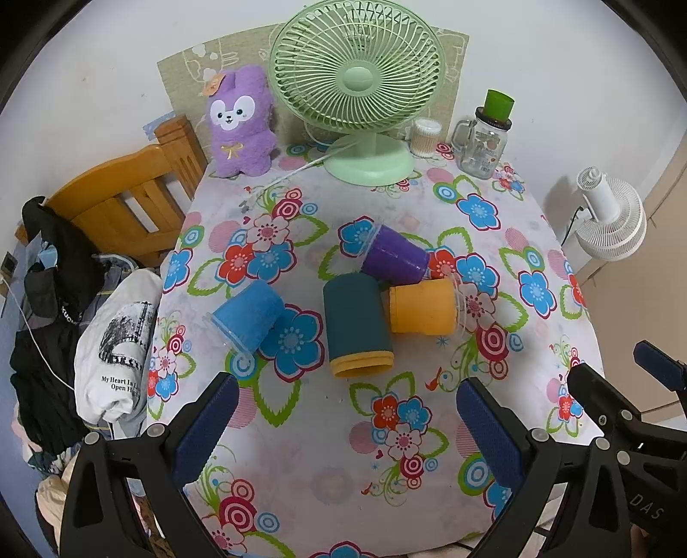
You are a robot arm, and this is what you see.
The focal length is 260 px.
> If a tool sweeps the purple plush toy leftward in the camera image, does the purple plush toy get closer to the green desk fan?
No
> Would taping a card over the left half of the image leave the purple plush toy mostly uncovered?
No
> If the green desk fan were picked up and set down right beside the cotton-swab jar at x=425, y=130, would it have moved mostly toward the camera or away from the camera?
Away from the camera
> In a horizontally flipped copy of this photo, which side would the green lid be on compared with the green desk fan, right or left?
Left
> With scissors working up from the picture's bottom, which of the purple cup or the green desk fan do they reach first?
The purple cup
